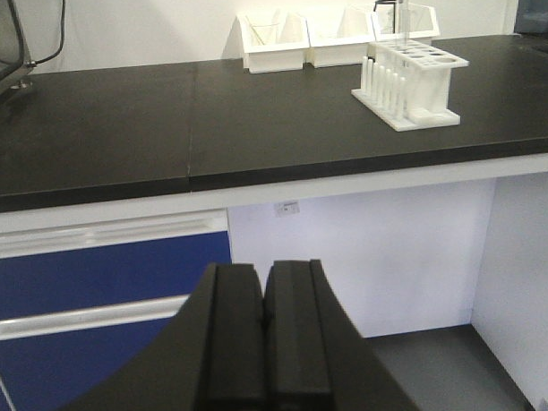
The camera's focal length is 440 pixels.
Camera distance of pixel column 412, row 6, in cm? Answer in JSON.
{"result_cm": 116.2}

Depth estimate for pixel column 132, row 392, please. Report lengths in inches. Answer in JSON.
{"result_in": 2.7}

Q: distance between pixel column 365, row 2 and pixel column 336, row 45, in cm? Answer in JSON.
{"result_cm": 28.5}

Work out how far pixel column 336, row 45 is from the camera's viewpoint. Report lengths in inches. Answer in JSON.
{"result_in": 41.1}

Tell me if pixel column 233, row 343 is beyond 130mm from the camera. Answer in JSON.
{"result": false}

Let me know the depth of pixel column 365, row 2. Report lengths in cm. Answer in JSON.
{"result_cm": 122.7}

